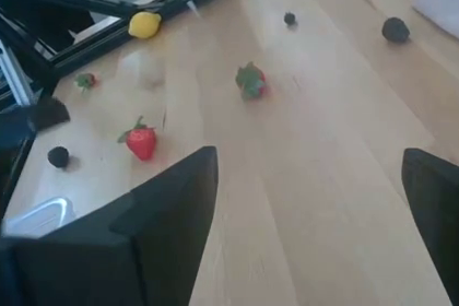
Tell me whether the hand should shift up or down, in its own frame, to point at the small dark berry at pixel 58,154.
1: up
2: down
2
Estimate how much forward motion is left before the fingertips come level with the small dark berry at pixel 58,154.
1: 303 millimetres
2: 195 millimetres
1
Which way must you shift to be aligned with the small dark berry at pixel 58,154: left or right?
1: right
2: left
2
